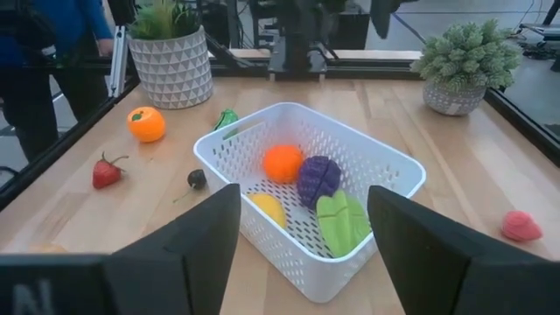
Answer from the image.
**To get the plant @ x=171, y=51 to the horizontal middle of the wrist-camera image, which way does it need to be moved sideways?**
right

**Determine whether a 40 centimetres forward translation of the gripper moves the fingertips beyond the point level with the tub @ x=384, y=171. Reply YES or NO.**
YES

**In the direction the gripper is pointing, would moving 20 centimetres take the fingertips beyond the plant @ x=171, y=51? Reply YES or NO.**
NO

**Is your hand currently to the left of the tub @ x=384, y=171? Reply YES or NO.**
YES

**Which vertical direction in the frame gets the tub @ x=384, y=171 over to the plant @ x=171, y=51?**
up

